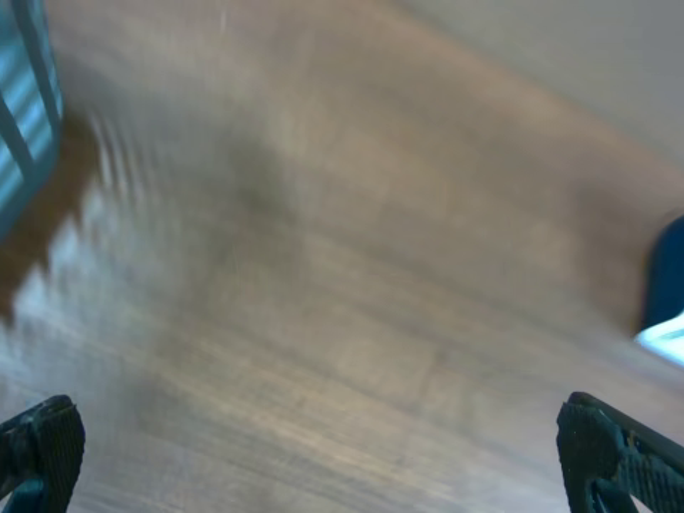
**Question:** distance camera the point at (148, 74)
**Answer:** 0.340 metres.

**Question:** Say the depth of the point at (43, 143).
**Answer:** 0.257 metres.

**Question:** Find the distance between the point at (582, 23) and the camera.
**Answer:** 0.389 metres.

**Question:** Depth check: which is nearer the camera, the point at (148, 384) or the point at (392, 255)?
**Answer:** The point at (148, 384).

